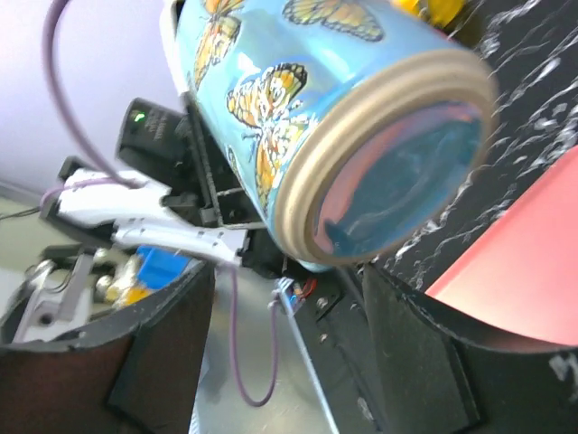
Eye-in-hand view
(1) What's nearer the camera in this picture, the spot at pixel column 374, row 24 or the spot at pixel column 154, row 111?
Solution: the spot at pixel column 374, row 24
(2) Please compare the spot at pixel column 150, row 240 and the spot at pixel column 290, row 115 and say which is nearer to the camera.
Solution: the spot at pixel column 290, row 115
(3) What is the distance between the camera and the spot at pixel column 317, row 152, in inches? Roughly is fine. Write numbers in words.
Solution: three inches
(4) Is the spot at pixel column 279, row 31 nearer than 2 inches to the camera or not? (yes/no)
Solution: no
